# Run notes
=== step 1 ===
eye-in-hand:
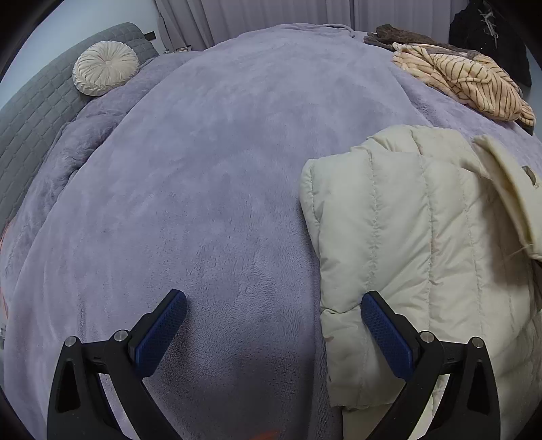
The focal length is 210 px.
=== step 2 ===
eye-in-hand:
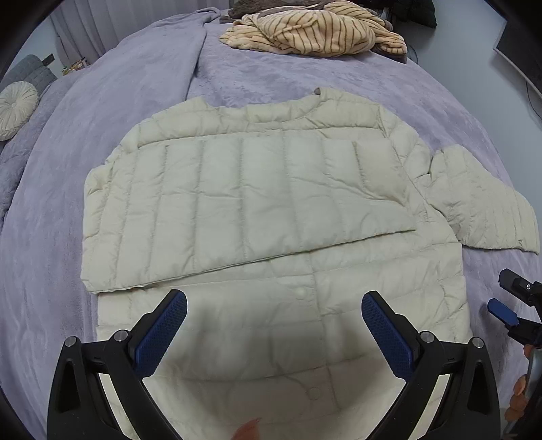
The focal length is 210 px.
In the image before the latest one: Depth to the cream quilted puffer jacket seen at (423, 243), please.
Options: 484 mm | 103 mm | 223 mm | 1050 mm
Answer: 103 mm
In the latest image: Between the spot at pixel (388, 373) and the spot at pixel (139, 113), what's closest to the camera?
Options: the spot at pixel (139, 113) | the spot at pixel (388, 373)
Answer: the spot at pixel (388, 373)
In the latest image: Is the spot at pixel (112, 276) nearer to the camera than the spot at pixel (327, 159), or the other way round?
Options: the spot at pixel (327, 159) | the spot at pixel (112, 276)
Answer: the spot at pixel (112, 276)
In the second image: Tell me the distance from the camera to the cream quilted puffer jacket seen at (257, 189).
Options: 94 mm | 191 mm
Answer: 191 mm
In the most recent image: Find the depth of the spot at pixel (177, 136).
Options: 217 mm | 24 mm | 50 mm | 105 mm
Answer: 217 mm
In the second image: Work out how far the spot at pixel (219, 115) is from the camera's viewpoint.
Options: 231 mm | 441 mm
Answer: 231 mm
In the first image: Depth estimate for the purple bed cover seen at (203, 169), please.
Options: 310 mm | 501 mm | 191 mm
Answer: 191 mm
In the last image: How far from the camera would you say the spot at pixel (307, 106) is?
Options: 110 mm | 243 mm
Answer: 243 mm
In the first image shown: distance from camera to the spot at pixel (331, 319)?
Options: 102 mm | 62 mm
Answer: 102 mm
